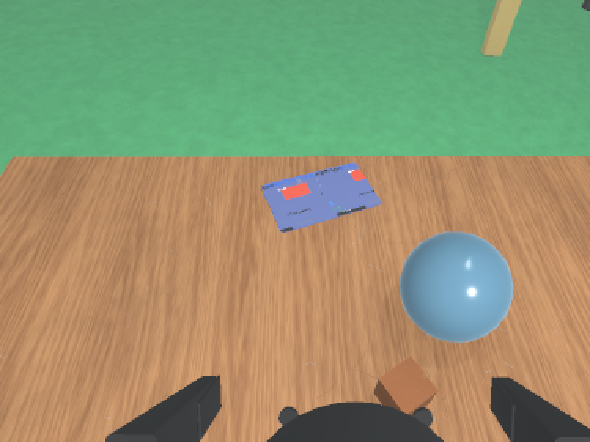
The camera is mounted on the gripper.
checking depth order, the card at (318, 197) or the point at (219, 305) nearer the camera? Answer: point at (219, 305)
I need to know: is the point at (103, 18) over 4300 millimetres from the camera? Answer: no
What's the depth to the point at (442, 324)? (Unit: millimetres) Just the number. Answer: 210
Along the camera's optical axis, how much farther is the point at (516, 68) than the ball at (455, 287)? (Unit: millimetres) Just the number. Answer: 1752
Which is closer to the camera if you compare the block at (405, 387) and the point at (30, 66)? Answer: block at (405, 387)
